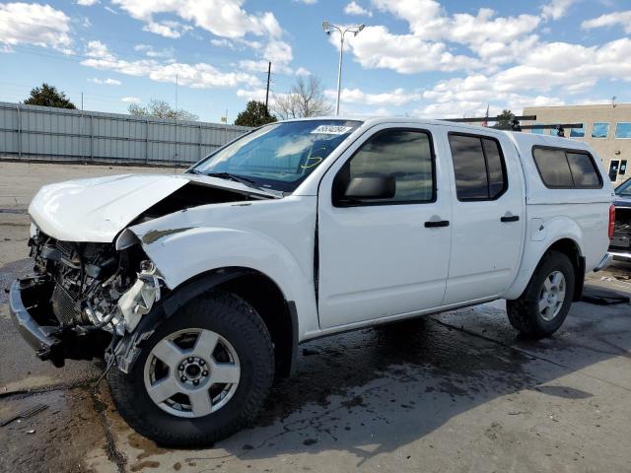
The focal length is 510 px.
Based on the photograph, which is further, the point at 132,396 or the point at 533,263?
the point at 533,263

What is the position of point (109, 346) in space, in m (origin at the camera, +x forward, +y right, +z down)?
(2.53, -1.02, 0.54)

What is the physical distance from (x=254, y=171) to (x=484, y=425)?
2241 mm

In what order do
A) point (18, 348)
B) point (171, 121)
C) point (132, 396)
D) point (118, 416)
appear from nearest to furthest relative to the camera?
point (132, 396) → point (118, 416) → point (18, 348) → point (171, 121)

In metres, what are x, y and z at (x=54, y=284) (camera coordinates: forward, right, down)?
(3.33, -1.70, 0.31)

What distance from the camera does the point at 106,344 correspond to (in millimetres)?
2654

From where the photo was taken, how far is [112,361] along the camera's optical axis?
98.0 inches

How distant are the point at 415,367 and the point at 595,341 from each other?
217 cm

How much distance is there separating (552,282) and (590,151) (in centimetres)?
156

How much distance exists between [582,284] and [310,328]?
134 inches

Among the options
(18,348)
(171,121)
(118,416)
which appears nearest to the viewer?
(118,416)

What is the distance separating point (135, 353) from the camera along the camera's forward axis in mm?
2449

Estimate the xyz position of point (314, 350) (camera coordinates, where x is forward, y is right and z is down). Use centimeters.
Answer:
(434, -1, 97)

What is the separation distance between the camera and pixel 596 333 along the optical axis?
5258mm

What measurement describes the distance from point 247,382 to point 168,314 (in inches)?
24.8

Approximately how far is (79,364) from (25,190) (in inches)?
487

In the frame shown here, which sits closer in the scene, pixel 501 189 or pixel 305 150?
pixel 305 150

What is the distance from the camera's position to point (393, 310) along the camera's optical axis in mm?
3559

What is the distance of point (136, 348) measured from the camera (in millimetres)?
2455

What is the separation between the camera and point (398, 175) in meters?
3.55

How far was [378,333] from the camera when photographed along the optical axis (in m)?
4.86

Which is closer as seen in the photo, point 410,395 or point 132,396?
point 132,396

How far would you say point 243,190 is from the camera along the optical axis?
311 centimetres
